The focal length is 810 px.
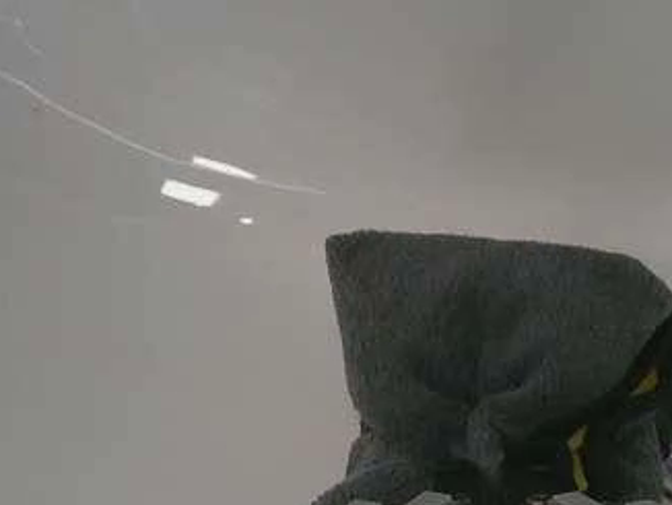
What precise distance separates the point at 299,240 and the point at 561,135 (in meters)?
0.099

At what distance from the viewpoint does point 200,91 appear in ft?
0.952

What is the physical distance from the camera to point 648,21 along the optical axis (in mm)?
219

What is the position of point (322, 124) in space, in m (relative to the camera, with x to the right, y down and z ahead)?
(-0.004, -0.043, 0.279)

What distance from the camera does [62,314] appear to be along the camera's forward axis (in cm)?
30.5

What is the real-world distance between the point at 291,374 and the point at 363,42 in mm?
113

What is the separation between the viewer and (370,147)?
0.275 m

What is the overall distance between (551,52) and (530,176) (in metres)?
0.041

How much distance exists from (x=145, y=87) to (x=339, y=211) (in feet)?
0.265

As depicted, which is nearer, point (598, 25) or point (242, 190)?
point (598, 25)

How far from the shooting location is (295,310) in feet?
0.939

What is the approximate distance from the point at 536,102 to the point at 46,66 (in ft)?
0.567

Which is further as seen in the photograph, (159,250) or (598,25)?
(159,250)

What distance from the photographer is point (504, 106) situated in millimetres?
250

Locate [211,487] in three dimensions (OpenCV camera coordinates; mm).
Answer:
(-41, 79, 273)

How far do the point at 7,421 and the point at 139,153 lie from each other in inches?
4.18

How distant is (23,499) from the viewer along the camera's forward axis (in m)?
0.288

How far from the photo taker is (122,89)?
29.8cm

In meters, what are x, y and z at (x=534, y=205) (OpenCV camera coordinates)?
(0.066, -0.016, 0.259)

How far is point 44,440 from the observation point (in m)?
0.294
